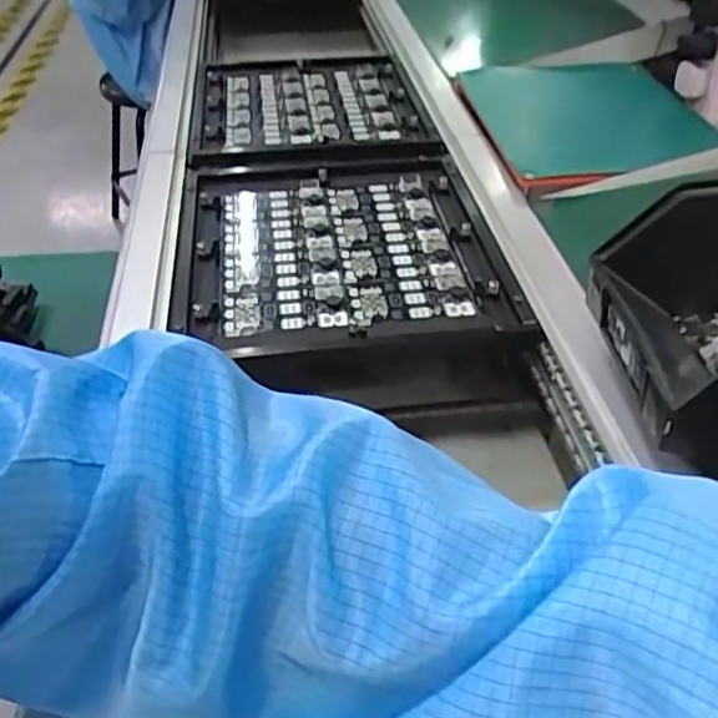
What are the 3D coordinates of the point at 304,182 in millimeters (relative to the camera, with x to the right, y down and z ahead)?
(-55, -178, 740)

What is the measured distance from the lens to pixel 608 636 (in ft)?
0.67

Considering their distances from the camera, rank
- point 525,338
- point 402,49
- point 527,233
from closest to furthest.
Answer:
point 525,338
point 527,233
point 402,49

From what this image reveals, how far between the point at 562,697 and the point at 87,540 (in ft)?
0.50

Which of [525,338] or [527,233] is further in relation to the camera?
[527,233]

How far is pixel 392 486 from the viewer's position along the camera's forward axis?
0.25m

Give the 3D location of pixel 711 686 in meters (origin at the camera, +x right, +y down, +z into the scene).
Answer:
(0.092, 0.086, 0.192)

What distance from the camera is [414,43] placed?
3.573 feet

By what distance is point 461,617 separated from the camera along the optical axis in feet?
0.73

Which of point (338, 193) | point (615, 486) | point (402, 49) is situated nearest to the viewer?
point (615, 486)

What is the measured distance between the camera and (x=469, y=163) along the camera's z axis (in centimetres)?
77.8

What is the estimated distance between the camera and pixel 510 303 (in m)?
0.58

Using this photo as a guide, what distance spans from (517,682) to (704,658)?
5.1cm

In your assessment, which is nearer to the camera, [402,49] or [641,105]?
[641,105]

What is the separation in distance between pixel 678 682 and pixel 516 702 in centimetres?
4.5

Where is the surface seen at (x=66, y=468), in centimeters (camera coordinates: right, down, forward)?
(-9.4, 3.5, 23.5)

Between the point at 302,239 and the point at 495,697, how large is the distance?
1.637 ft

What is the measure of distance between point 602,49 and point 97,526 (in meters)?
1.02

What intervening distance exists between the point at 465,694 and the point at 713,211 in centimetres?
38.7

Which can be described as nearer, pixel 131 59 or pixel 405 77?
pixel 405 77

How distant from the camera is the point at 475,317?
22.58 inches

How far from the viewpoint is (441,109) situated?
2.952 feet

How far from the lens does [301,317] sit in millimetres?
571
